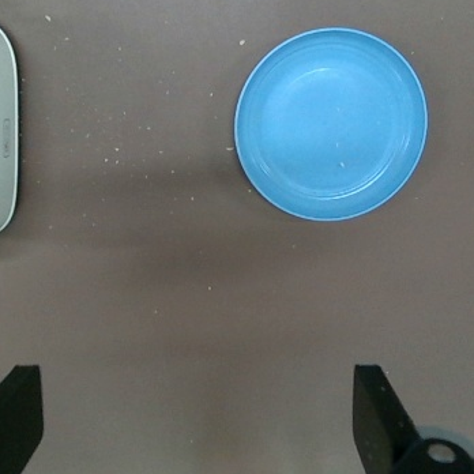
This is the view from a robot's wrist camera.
Prompt: Tell me the distance between the camera and the blue plate. (in millimeters)
Response: 555

Prompt: How wide should I open the fingers to get around the blue plate (millimeters)?
Response: 199

